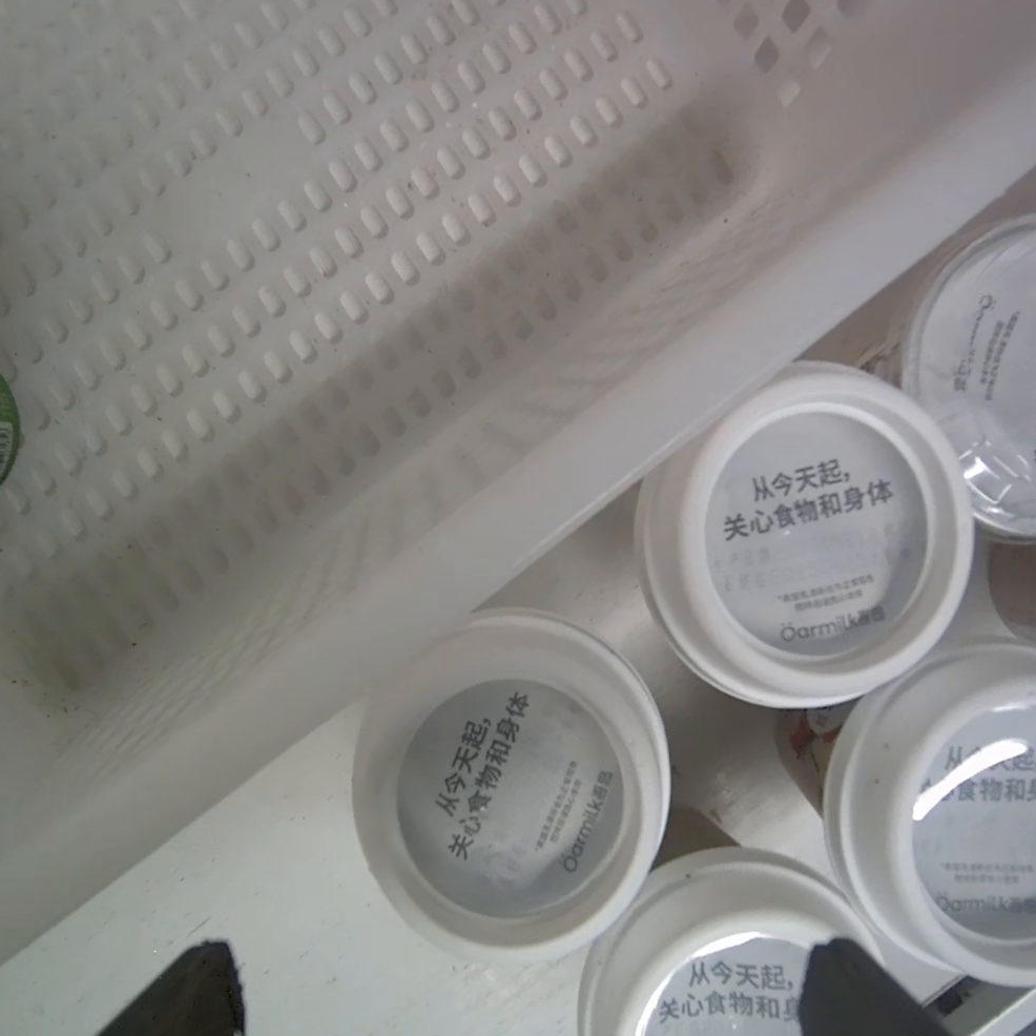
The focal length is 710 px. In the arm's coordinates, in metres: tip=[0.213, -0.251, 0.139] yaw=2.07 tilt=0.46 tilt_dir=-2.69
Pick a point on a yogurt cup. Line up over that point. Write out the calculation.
Yogurt cup: at (514, 765)
Spot straight below the gripper: (519, 809)
Offset right in the image ≈ -0.002 m
Offset up in the image ≈ 0.009 m
Image right, in the arm's axes = (cos(yaw), sin(yaw)) = (cos(2.07), sin(2.07)) = (-0.479, 0.878)
Image up, in the arm's axes = (-sin(yaw), cos(yaw)) = (-0.878, -0.479)
Move = offset right × image right + offset up × image up = -0.002 × (-0.479, 0.878) + 0.009 × (-0.878, -0.479) = (-0.007, -0.006) m
New position = tip + move = (0.213, -0.251) + (-0.007, -0.006) = (0.206, -0.257) m
Distance to move = √((-0.007)² + (-0.006)²) = 0.009 m
Already lined up (within 0.02 m)? 0.009 < 0.02, so yes
